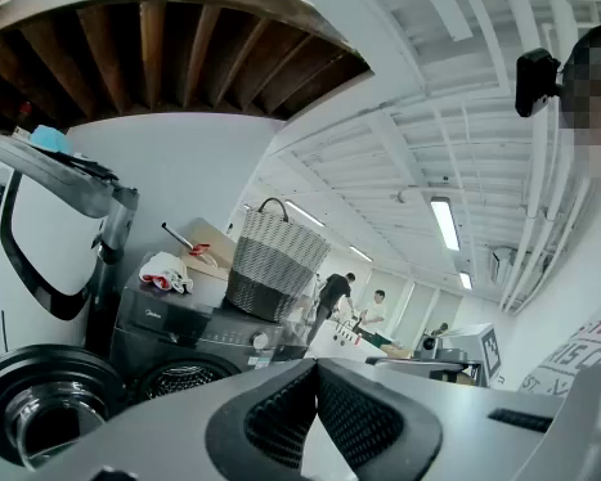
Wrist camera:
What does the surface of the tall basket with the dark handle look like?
It has a woven texture, with a light grey and white upper part and a darker band at the bottom.
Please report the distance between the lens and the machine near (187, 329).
about 0.52 m
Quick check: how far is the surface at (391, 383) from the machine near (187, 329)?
about 0.65 m
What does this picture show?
It shows a gripper's view of a laundry setup in a white room, with a woven basket on top of a dark washing machine and people in the background.
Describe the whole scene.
This is a wide, distorted view of a white room with exposed pipes and beams on the ceiling and bright strip lights. On the left is a dark front-loading washing machine with a woven basket and some cloth on top, and an open round door sits in front of it. People stand in the background, and the dark jaws of a gripper are at the bottom.
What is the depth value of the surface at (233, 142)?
about 1.80 m
